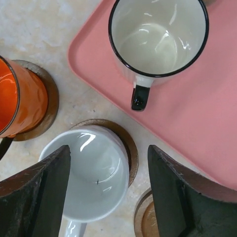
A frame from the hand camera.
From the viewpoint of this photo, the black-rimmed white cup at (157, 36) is 0.278m away.
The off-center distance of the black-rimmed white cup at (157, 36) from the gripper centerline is 0.060m to the right.
